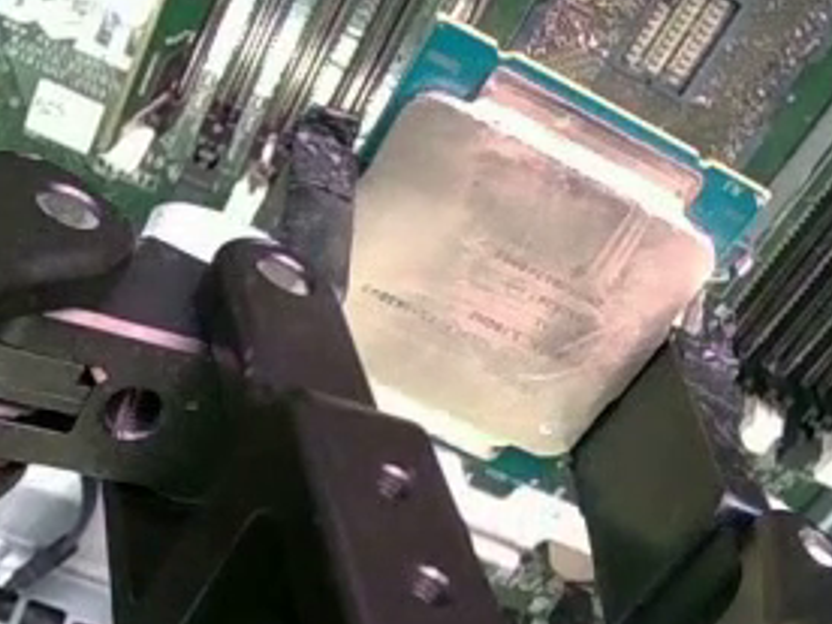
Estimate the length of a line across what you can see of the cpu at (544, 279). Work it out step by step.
True span ≈ 4.3 cm
Edges: (361, 180), (660, 342)
Span in the image = √((660 − 361)² + (342 − 180)²) = 340 px
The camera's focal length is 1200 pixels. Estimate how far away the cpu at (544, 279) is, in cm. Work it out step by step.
Depth = focal length × true span / span in the image = 1200 × 4.3 / 340 = 15.2 cm
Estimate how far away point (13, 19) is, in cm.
22.0
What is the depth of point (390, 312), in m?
0.150
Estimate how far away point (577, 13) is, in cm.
21.2
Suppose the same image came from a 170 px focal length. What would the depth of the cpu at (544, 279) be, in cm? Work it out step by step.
Depth = focal length × true span / span in the image = 170 × 4.3 / 340 = 2.1 cm
